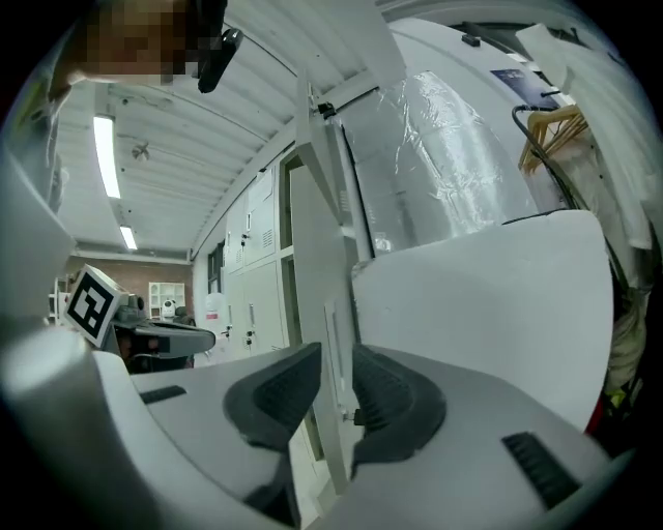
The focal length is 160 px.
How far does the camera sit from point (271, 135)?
roughly 137.3 cm
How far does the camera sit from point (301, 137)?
roughly 15.6 cm
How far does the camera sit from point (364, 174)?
roughly 44.7 cm
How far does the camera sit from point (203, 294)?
roughly 357.0 cm
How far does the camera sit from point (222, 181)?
roughly 187.0 cm
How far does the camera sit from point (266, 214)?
roughly 62.1 cm
